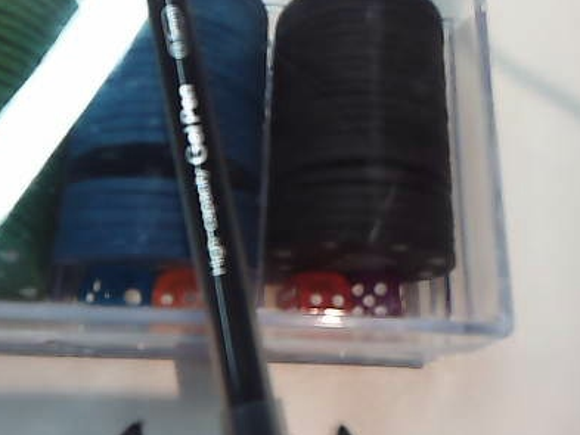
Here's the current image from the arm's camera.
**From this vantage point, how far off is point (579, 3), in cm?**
Approximately 18.8cm.

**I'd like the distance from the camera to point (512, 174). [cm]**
Point (512, 174) sits about 16.9cm away.

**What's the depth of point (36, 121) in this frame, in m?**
Approximately 0.122m.

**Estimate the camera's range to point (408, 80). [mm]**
I'd say 128mm.

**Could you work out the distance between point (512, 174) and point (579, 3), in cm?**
6.0cm

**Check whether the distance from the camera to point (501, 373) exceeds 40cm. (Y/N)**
N

